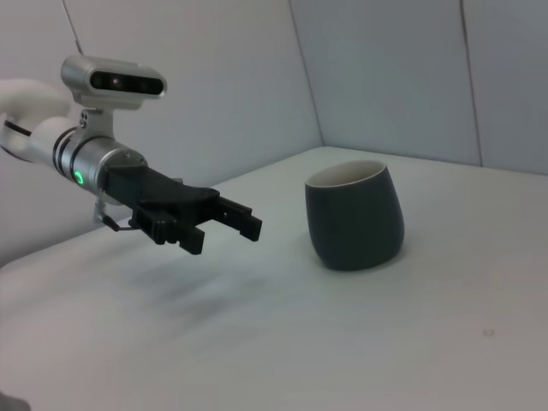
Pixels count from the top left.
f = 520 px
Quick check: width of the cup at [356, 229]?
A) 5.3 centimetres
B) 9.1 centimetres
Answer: B)
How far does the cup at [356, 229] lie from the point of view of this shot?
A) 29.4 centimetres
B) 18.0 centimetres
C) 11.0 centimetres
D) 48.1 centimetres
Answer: D)
